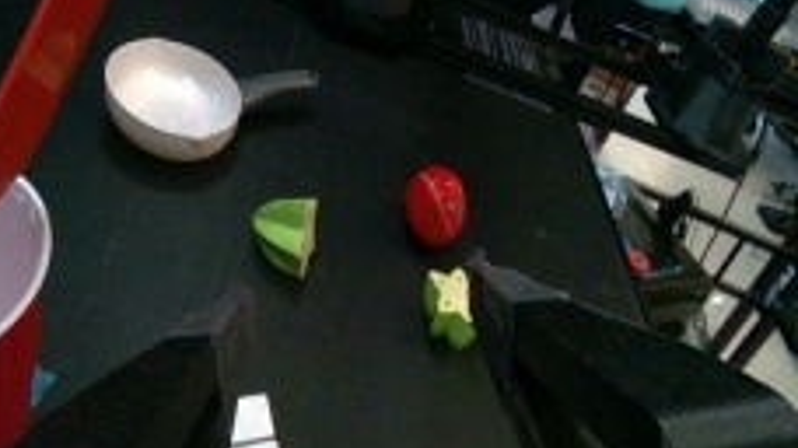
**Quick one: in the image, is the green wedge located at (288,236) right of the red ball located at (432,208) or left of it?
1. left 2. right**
1

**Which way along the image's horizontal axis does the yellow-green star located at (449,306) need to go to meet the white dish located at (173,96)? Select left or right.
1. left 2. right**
1

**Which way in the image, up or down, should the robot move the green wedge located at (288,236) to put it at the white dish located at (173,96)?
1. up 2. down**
1

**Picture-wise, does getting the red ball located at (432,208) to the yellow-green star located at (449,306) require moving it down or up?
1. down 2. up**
1

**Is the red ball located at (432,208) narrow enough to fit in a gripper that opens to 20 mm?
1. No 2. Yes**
1

